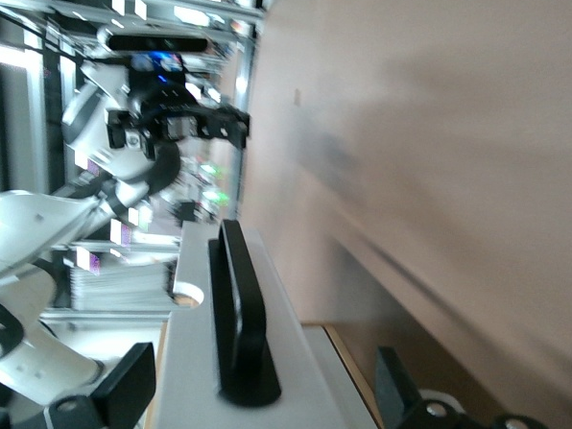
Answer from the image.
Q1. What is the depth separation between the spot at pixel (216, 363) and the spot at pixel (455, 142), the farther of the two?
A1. 3.4 in

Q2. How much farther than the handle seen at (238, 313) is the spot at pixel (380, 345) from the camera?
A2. 6.6 in

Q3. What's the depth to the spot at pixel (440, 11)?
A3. 11.5 in

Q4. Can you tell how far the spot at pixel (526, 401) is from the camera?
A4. 7.6 in

